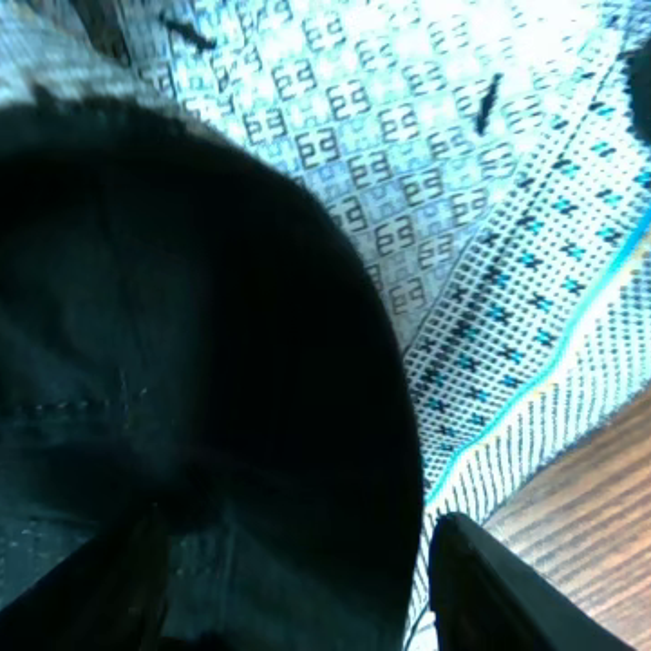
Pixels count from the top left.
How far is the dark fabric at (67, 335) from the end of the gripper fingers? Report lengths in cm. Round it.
Approx. 6 centimetres.
